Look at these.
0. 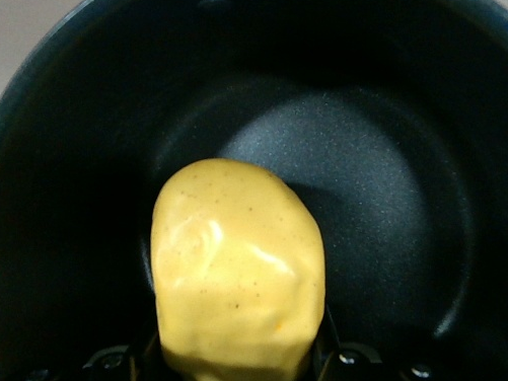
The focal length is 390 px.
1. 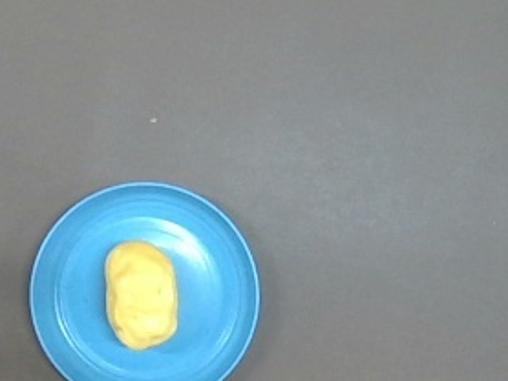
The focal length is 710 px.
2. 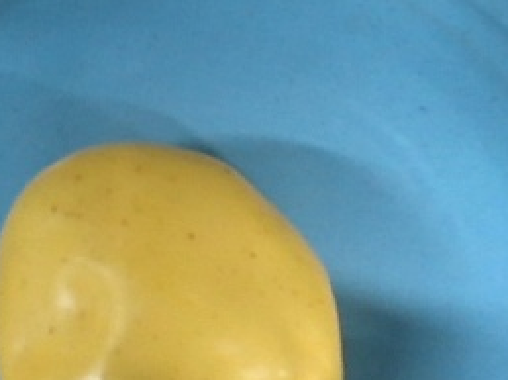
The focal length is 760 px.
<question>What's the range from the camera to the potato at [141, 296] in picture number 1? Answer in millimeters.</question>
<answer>Somewhere near 571 millimeters.</answer>
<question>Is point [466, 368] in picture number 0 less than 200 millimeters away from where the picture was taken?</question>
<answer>yes</answer>
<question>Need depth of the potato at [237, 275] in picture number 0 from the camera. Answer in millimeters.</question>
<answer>122 millimeters or so.</answer>
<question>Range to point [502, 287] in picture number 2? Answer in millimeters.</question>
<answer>That's 151 millimeters.</answer>
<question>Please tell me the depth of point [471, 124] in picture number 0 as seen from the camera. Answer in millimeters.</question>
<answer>Depth: 124 millimeters.</answer>
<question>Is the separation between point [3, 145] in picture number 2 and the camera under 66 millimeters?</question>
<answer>no</answer>
